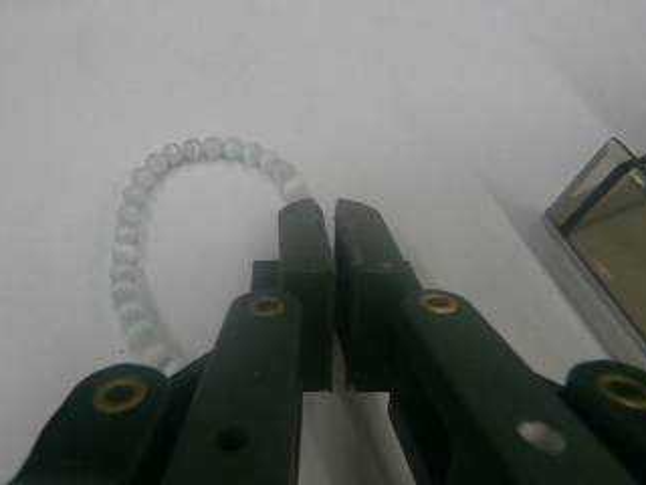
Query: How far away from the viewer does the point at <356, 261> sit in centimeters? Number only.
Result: 8.0
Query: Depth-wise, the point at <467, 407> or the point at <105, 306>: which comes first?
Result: point at <467, 407>
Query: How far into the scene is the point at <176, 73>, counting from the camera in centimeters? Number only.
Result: 13.9
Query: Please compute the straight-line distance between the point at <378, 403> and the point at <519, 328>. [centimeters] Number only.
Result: 3.9
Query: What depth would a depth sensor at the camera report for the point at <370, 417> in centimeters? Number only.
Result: 9.4
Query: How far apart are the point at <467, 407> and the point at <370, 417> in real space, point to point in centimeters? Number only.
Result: 4.5
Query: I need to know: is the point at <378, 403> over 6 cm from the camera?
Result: yes
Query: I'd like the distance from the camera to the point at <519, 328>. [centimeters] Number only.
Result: 10.6
